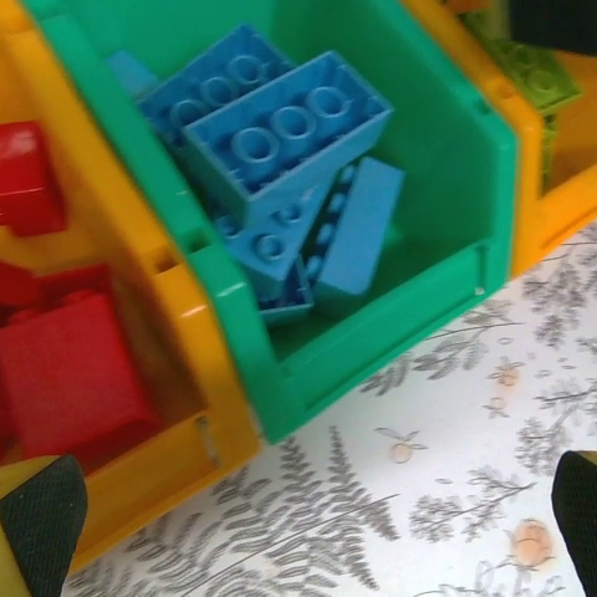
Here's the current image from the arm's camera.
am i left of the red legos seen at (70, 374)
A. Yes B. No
B.

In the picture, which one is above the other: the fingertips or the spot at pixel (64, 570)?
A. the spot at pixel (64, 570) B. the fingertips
B.

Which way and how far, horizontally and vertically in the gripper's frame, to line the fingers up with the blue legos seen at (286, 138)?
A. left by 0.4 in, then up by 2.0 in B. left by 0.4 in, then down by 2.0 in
A.

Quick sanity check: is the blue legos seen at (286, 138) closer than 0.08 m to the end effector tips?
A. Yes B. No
B.

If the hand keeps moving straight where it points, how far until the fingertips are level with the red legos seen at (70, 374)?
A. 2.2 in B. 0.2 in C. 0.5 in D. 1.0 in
A.

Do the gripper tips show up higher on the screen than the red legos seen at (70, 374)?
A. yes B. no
B.

